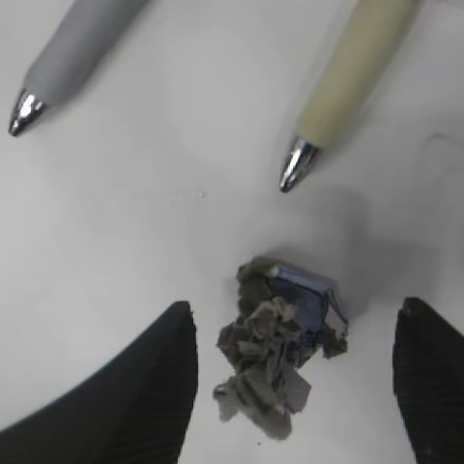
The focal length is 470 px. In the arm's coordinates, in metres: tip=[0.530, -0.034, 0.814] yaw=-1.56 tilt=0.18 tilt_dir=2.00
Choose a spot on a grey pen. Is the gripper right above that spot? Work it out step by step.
Grey pen: at (93, 24)
Spot straight below the gripper: (302, 276)
Gap right in the image ≈ -0.051 m
Gap up in the image ≈ 0.066 m
Image right, in the arm's axes = (cos(yaw), sin(yaw)) = (cos(-1.56), sin(-1.56)) = (0.011, -1.000)
Image up, in the arm's axes = (-sin(yaw), cos(yaw)) = (1.000, 0.011)
Move = gap right × image right + gap up × image up = -0.051 × (0.011, -1.000) + 0.066 × (1.000, 0.011) = (0.065, 0.052) m
Target = tip + move = (0.530, -0.034) + (0.065, 0.052) = (0.595, 0.018) m
Length of the move = √(0.065² + 0.052²) = 0.083 m
Lined up (within 0.02 m)? 0.083 ≥ 0.02, so no
